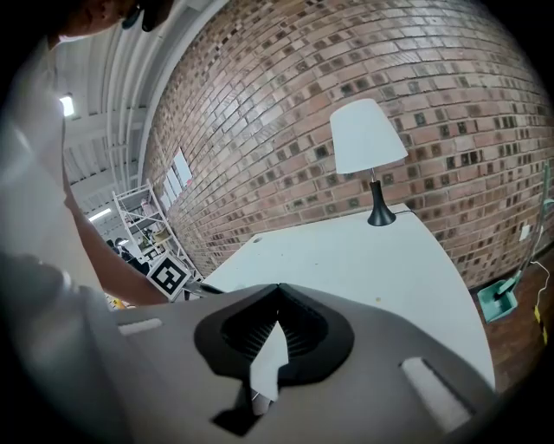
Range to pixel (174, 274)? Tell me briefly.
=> About 0.193 m from the camera.
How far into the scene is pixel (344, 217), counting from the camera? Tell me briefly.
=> About 0.531 m.
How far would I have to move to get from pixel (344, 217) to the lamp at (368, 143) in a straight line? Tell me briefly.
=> Approximately 0.338 m.
